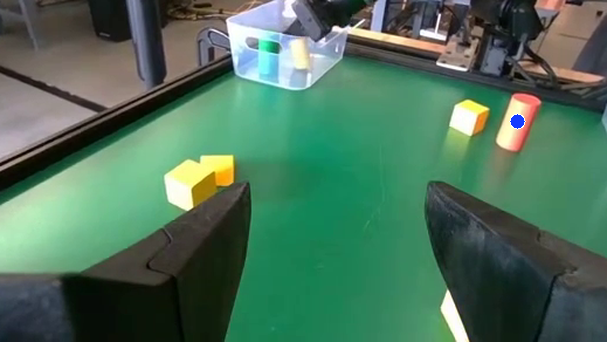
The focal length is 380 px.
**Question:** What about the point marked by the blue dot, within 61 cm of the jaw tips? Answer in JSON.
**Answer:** {"answer": true}

